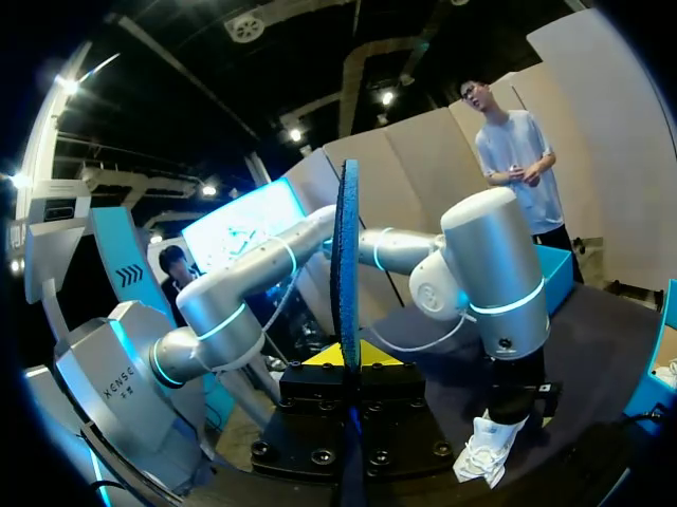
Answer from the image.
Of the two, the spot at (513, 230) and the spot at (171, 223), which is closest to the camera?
The spot at (513, 230)
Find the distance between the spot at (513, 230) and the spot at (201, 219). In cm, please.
197 centimeters
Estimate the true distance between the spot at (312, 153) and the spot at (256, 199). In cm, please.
63 centimeters
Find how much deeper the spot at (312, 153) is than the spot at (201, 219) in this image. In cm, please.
27 centimeters
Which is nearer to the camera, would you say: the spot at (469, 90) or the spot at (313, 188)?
The spot at (469, 90)
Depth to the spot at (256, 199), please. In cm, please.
173 centimeters
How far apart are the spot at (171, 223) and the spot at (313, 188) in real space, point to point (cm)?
458 centimeters
